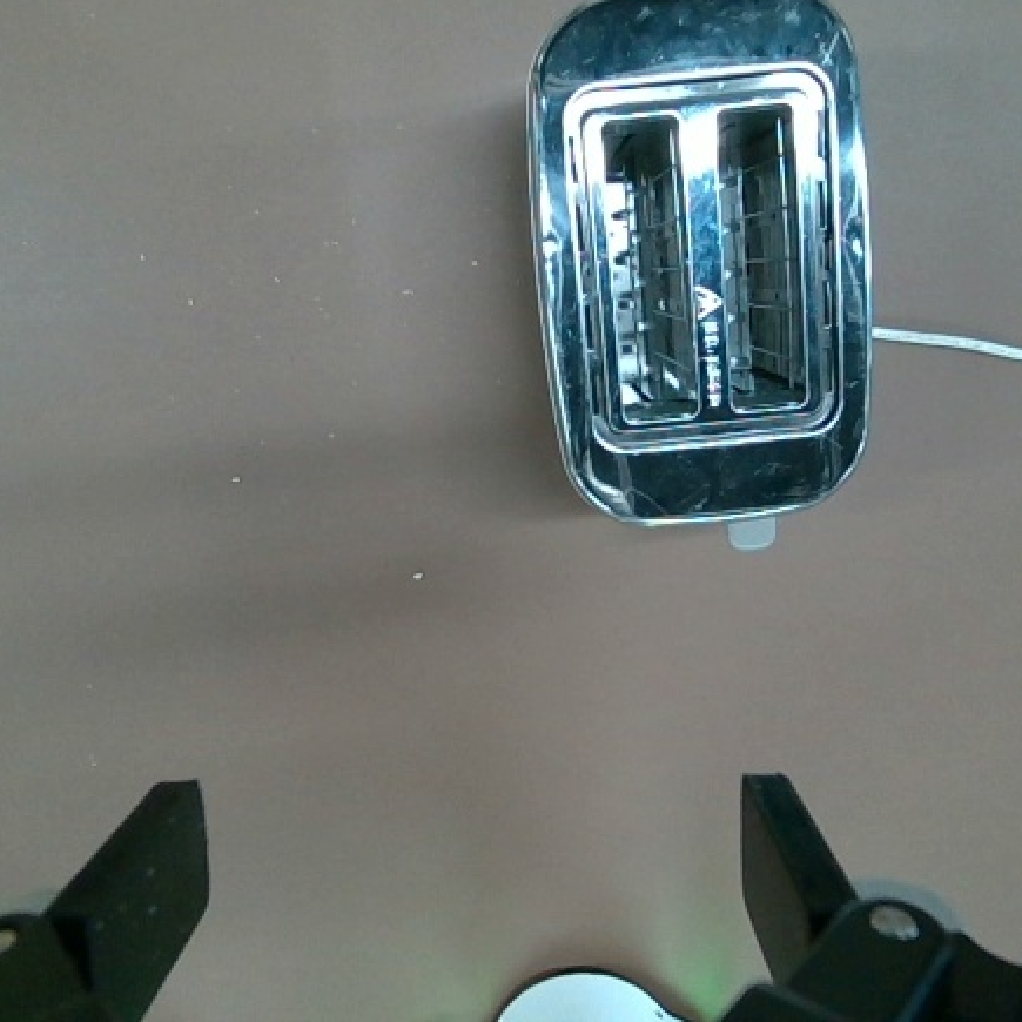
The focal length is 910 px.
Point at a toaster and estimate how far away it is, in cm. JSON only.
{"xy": [703, 247], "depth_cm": 42.1}
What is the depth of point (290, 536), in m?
0.63
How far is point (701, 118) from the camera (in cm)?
41.0
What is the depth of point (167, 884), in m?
0.13
